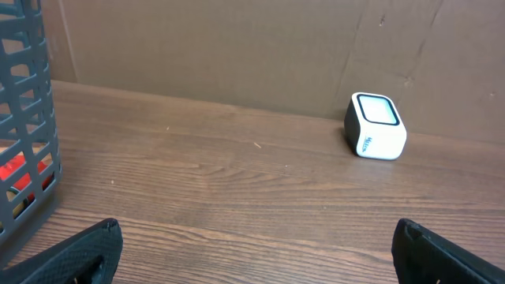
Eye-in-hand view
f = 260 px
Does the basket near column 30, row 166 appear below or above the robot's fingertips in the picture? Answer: above
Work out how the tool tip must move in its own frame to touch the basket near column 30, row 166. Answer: 19.2 centimetres left, 4.2 centimetres down and 11.6 centimetres forward
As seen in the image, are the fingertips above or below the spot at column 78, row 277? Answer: above
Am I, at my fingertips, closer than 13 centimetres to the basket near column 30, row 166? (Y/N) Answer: N
